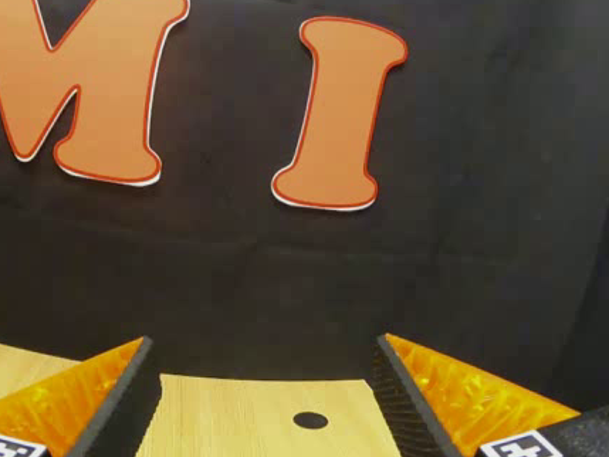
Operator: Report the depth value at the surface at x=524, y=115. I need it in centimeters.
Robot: 73.4 cm
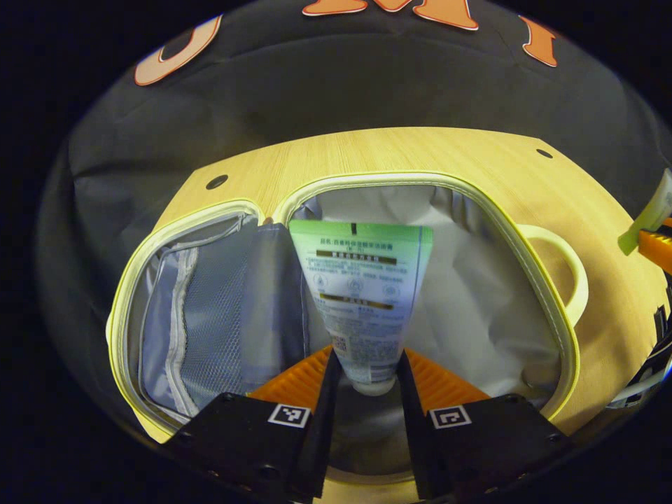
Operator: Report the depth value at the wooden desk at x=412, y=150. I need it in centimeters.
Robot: 38.6 cm
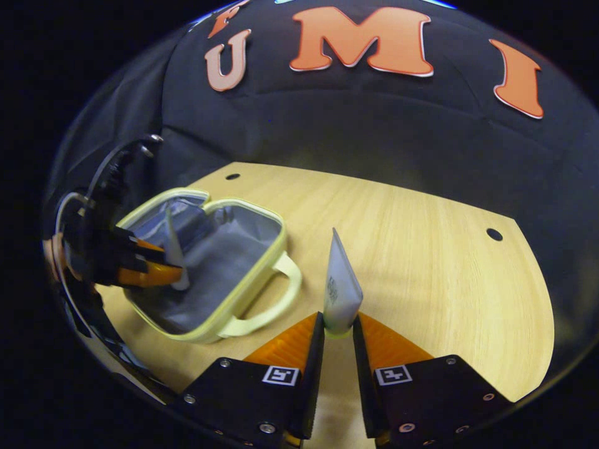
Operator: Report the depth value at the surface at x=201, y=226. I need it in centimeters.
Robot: 39.3 cm
